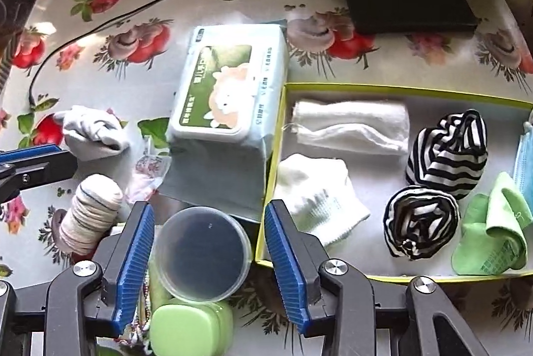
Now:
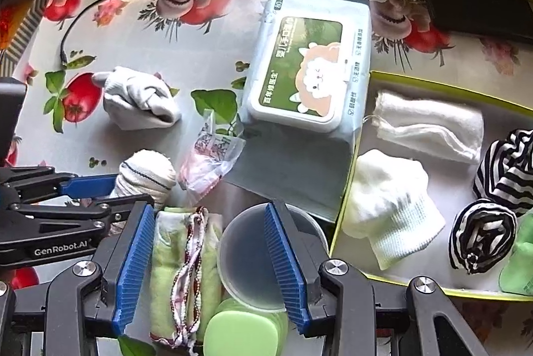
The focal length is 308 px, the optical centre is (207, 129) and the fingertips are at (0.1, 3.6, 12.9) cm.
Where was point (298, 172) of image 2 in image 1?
[220, 181]
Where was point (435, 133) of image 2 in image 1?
[354, 131]
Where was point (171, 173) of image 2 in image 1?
[116, 192]
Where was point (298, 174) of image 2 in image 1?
[221, 182]
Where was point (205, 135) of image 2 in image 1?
[143, 157]
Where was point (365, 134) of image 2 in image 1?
[286, 142]
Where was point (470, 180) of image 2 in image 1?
[402, 170]
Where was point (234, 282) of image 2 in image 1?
[172, 280]
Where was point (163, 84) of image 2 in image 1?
[113, 118]
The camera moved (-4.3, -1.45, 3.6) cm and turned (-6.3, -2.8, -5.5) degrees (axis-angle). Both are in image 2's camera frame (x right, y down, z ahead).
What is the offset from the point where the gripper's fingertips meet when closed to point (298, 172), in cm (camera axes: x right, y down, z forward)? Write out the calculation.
Match in image 1: (220, 181)
Lens distortion: small
Without the rotation = (220, 181) rotated by (6.3, 2.8, 5.5) degrees = (231, 149)
Disparity in x = 231 - 298 = -67 px
Pixels from centre = 231 - 207 = 24 px
Depth = (focal length * move right - pixels from centre * move ahead) / disparity = (308 * (-4.3) - 24 * 3.6) / (-67) = (-1324.4 - 86.4) / (-67) = -1410.8 / (-67) = 21.1 cm
Right of the camera ≈ 6.5 cm
Down from the camera ≈ 3.1 cm
From the fingertips = (right, down, depth) - fingertips = (6.5, 3.1, 21.1) - (0.1, 3.6, 12.9) = (6.4, -0.5, 8.2) cm
Between the fingers? no
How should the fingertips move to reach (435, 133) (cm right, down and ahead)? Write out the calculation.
Match in image 1: (354, 131)
Lens distortion: too large to triangulate
Depth ≈ 18.8 cm
Right of the camera ≈ 17.4 cm
Down from the camera ≈ 0.4 cm
From the fingertips = (right, down, depth) - fingertips = (17.4, 0.4, 18.8) - (0.1, 3.6, 12.9) = (17.3, -3.2, 5.9) cm
Between the fingers? no
